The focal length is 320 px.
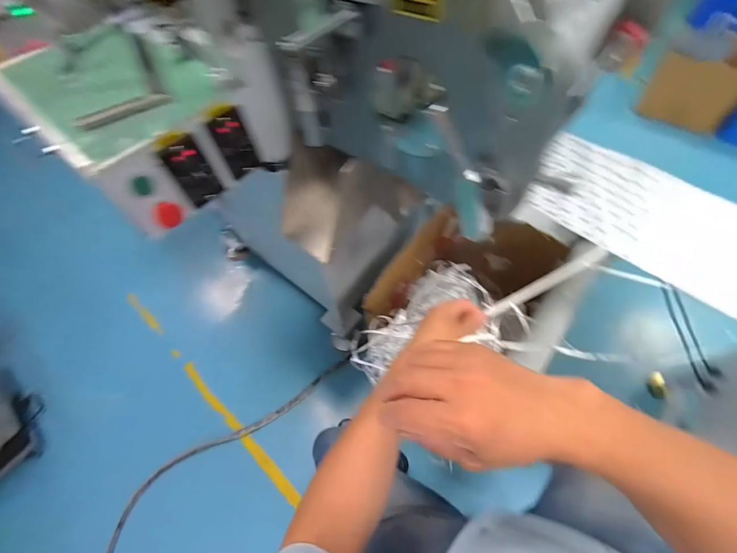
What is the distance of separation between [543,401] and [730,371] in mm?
985

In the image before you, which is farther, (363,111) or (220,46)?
(220,46)

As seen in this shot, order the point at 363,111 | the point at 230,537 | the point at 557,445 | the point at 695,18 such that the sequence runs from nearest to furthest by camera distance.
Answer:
the point at 557,445 < the point at 363,111 < the point at 230,537 < the point at 695,18

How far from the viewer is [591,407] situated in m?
0.223

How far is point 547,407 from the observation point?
0.719 feet

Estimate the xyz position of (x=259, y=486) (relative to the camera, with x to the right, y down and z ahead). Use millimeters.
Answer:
(-397, 760, 1160)

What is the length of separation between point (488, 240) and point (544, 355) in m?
0.545

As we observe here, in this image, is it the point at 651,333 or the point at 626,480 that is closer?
the point at 626,480

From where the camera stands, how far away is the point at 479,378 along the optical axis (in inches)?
8.68

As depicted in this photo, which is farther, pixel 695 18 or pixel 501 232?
pixel 695 18

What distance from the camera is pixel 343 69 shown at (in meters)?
0.387

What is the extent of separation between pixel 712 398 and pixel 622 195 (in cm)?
71.9

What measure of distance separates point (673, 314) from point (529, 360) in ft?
1.798

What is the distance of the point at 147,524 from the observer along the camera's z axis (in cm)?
96.7

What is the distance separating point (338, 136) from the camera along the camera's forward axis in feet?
1.651

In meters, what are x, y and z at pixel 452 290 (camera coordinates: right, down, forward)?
(0.181, 0.030, 0.689)

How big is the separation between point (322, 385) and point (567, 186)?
3.285 feet

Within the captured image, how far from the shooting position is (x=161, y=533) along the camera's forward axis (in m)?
0.968

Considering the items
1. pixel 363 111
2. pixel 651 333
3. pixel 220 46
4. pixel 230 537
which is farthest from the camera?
pixel 230 537

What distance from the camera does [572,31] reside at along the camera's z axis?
0.499 metres

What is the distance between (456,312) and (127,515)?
1237 millimetres

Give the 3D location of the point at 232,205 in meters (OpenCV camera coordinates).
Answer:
(-0.535, -0.281, 1.261)

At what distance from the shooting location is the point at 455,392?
0.220 m
